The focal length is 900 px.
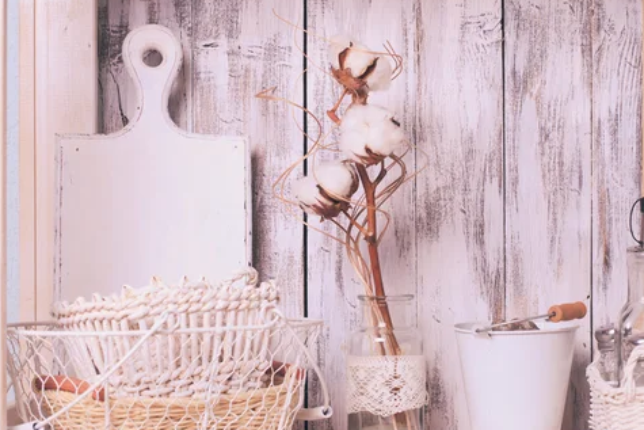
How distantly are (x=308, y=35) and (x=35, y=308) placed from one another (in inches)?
20.5

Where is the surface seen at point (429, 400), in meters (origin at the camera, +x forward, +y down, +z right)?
(1.23, 0.25, 0.15)

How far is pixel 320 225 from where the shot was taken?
1.24 m

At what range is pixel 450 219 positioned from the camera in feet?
4.06

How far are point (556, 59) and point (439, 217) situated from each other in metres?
0.27

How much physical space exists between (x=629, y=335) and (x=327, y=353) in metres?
0.41

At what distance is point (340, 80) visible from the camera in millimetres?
1106

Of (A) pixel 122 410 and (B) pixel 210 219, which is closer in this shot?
(A) pixel 122 410

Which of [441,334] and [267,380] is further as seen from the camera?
[441,334]

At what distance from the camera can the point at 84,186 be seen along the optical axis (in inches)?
47.3

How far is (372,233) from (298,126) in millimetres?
218

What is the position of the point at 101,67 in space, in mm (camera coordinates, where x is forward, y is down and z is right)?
(1256, -204, -304)

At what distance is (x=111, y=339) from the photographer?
0.92 metres

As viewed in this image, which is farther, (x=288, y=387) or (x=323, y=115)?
(x=323, y=115)

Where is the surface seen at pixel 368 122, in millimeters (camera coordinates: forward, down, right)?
(1076, -110, 55)

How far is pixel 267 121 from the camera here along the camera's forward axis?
4.11 ft

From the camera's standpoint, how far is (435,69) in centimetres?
125

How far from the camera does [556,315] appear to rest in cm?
104

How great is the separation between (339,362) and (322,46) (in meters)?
0.44

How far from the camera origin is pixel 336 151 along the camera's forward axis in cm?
123

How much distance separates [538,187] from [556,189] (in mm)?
24
